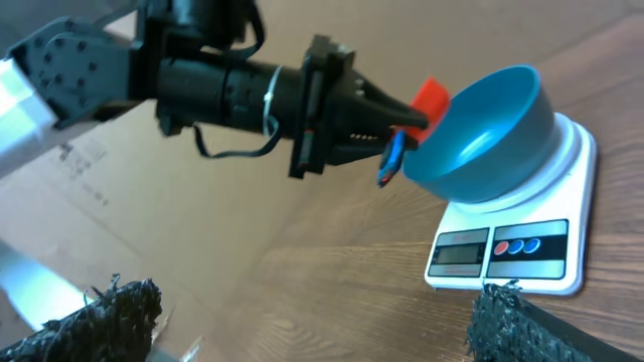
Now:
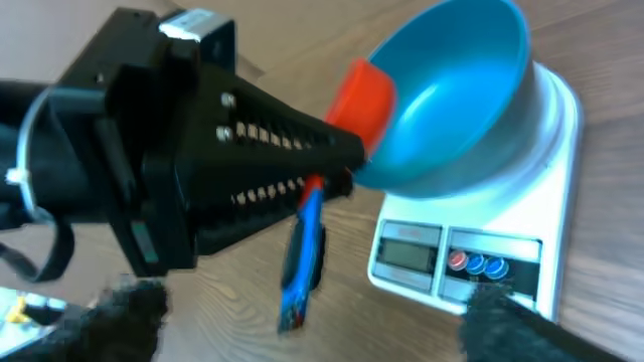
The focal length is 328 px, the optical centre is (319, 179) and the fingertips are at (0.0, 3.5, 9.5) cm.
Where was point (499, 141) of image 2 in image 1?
[525, 145]
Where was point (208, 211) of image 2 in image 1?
[346, 133]
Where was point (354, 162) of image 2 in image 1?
[422, 125]
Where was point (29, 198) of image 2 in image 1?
[267, 109]
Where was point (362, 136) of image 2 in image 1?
[427, 113]
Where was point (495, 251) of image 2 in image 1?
[531, 235]
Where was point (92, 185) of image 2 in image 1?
[302, 104]
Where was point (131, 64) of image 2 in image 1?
[331, 52]
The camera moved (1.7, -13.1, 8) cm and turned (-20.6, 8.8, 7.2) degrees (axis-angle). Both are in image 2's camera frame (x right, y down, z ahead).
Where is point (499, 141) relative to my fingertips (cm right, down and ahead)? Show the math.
In image 1: (525, 145)
Lens distortion: small
Without the rotation = (525, 145) rotated by (20.6, -8.8, -7.2) degrees = (466, -1)
Shift in y = -1 − 141 = -142 px
Pixels from centre = -1 − 179 = -180 px
Depth = (focal length × move down − pixels from centre × move ahead) ÷ shift = (328 × (-13.1) − (-180) × 8) ÷ (-142) = (-4296.8 − (-1440)) ÷ (-142) = -2856.8 ÷ (-142) = 20.1 cm
Right of the camera ≈ 11.2 cm
Down from the camera ≈ -2.4 cm
Offset = (right, down, depth) − fingertips = (11.2, -2.4, 20.1) − (0.0, 3.5, 9.5) = (11.2, -5.9, 10.6) cm
Between the fingers? no
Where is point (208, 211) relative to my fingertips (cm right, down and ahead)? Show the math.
In image 1: (346, 133)
Lens distortion: small
Without the rotation = (346, 133) rotated by (20.6, -8.8, -7.2) degrees = (280, 0)
Shift in y = 0 − 211 = -211 px
Pixels from centre = 0 − 179 = -179 px
Depth = (focal length × move down − pixels from centre × move ahead) ÷ shift = (328 × (-13.1) − (-179) × 8) ÷ (-211) = (-4296.8 − (-1432)) ÷ (-211) = -2864.8 ÷ (-211) = 13.6 cm
Right of the camera = (x − centre x) × depth ÷ focal length = (208 − 319) × 13.6 ÷ 328 = -4.6 cm
Down from the camera = (y − centre y) × depth ÷ focal length = (211 − 179) × 13.6 ÷ 328 = 1.3 cm
Offset = (right, down, depth) − fingertips = (-4.6, 1.3, 13.6) − (0.0, 3.5, 9.5) = (-4.6, -2.2, 4.1) cm
Between the fingers? no
